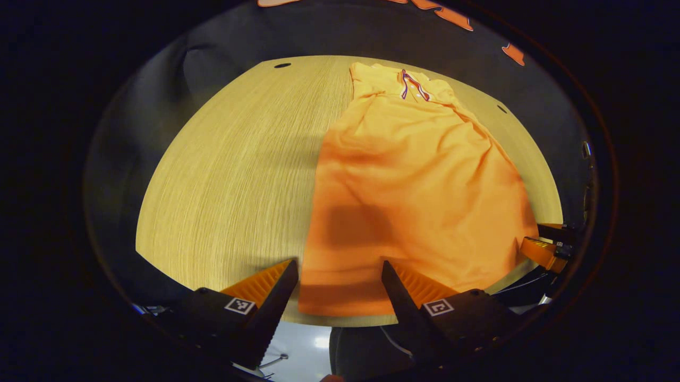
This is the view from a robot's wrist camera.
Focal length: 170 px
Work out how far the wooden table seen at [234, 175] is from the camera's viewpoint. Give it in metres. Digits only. 0.175
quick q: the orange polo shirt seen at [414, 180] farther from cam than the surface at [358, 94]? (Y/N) N
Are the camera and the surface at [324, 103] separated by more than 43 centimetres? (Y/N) N
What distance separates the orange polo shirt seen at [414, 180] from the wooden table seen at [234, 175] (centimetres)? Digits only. 20.7
